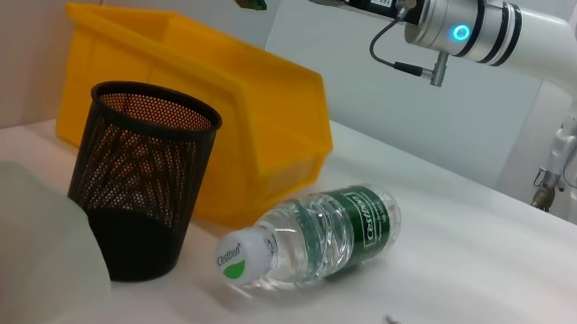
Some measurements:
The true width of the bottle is 5.6 cm.
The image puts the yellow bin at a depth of 58.1 cm.
